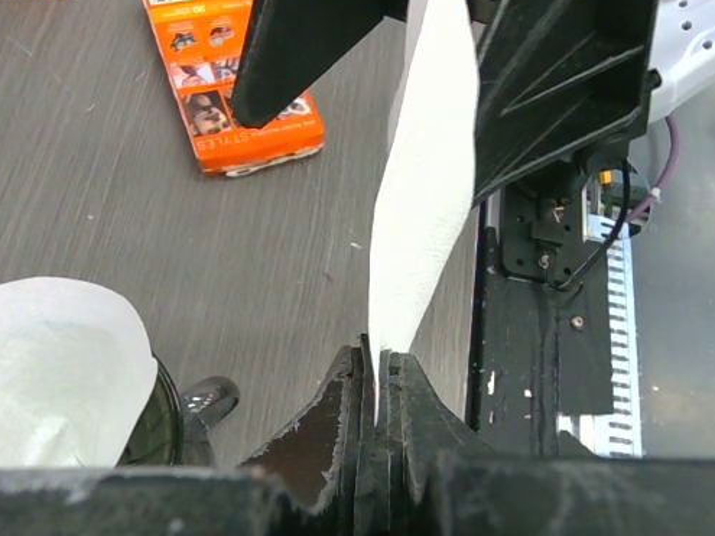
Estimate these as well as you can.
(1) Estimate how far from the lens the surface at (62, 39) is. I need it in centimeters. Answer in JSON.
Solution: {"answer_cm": 52.2}
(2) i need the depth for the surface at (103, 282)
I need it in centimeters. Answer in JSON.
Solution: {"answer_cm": 44.5}
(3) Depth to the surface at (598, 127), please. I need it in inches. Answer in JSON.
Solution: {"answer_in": 7.5}
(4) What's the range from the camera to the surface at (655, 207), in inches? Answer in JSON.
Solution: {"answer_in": 21.5}
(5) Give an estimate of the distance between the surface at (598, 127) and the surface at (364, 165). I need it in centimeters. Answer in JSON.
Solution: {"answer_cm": 33.8}
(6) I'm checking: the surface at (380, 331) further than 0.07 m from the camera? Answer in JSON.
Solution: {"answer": true}
